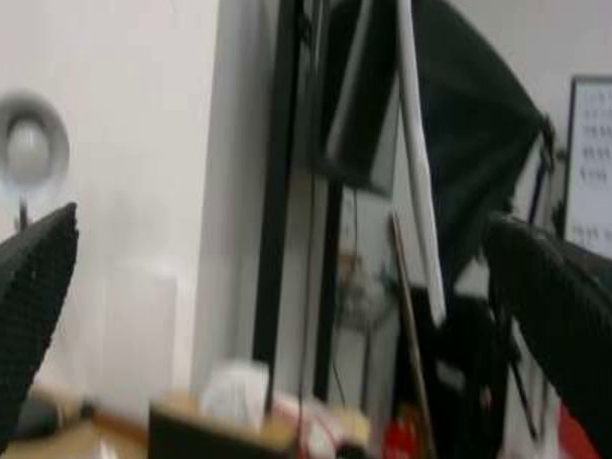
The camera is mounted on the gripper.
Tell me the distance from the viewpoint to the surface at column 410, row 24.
Somewhere near 1.19 metres.
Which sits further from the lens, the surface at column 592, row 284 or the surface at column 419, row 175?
The surface at column 419, row 175, by depth.
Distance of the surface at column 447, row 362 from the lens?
It's about 2.83 metres away.
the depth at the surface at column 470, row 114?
It's about 1.35 metres away.
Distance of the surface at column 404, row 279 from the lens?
Looks like 2.68 metres.
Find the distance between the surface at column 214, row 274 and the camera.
That's 0.97 metres.
